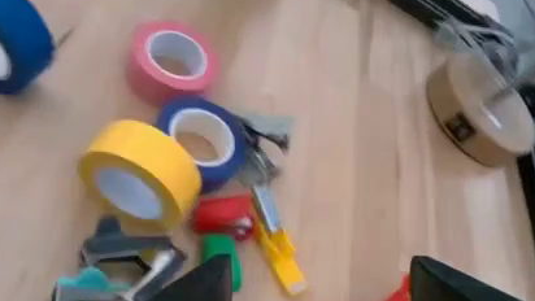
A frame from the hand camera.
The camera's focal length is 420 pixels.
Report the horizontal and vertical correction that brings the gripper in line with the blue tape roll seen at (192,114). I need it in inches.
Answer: left by 2.8 and up by 0.5
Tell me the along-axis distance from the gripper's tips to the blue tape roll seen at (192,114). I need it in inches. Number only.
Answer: 7.3
